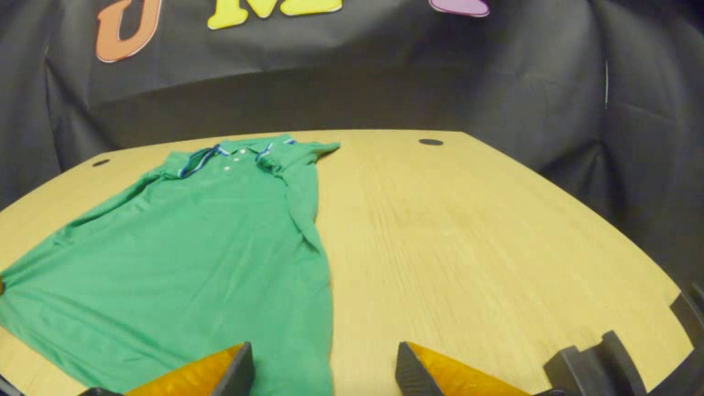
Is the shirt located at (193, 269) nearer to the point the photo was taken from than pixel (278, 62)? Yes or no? Yes
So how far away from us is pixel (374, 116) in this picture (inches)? 28.4 in
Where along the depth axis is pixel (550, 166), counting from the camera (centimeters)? 68.8 cm
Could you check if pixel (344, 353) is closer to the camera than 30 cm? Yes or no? Yes
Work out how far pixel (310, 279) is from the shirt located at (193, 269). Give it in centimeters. 10.8 cm
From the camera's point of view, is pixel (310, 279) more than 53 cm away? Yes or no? No
